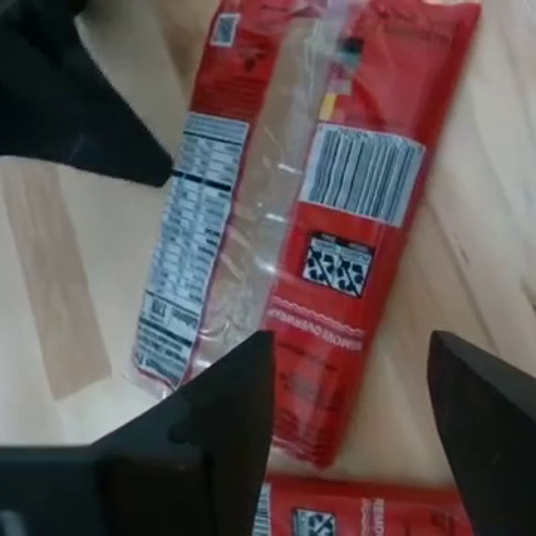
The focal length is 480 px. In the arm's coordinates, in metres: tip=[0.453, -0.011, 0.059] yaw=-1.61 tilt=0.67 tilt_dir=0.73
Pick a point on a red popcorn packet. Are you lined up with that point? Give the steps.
Red popcorn packet: at (307, 506)
Spot straight below the gripper: (417, 343)
Gap right in the picture ~ -0.038 m
Gap up in the picture ~ -0.058 m
Picture right, in the arm's axes = (cos(yaw), sin(yaw)) = (cos(-1.61), sin(-1.61)) = (-0.039, -0.999)
Picture up, in the arm's axes = (-sin(yaw), cos(yaw)) = (0.999, -0.039)
Move = gap right * picture right + gap up * picture up = -0.038 * (-0.039, -0.999) + (-0.058) * (0.999, -0.039) = (-0.056, 0.040) m
New position = tip + move = (0.453, -0.011) + (-0.056, 0.040) = (0.397, 0.029) m
Distance to move = sqrt((-0.056)**2 + 0.040**2) = 0.069 m
Lined up (within 0.02 m)? 0.069 >= 0.02, so no
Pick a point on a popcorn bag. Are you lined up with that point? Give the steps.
Popcorn bag: at (326, 76)
Spot straight below the gripper: (417, 343)
Gap right in the picture ~ -0.026 m
Gap up in the picture ~ 0.091 m
Picture right, in the arm's axes = (cos(yaw), sin(yaw)) = (cos(-1.61), sin(-1.61)) = (-0.039, -0.999)
Picture up, in the arm's axes = (-sin(yaw), cos(yaw)) = (0.999, -0.039)
Move = gap right * picture right + gap up * picture up = -0.026 * (-0.039, -0.999) + 0.091 * (0.999, -0.039) = (0.092, 0.022) m
New position = tip + move = (0.453, -0.011) + (0.092, 0.022) = (0.545, 0.011) m
Distance to move = sqrt(0.092**2 + 0.022**2) = 0.095 m
Lined up (within 0.02 m)? 0.095 >= 0.02, so no
